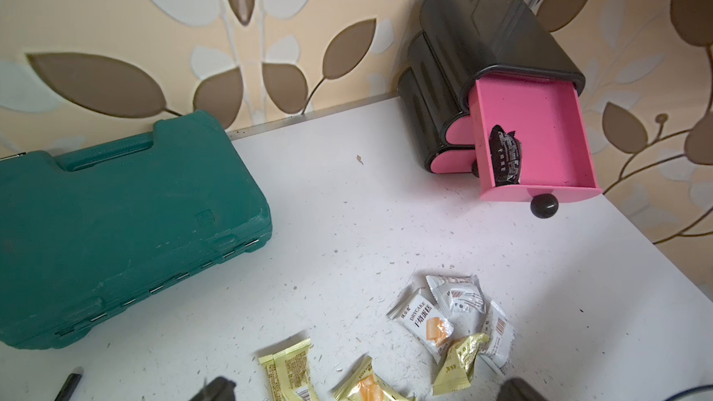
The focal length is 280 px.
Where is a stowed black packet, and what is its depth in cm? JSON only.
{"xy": [506, 156], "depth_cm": 33.9}
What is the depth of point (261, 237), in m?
0.33
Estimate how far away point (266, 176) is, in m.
0.41
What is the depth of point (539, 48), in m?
0.39
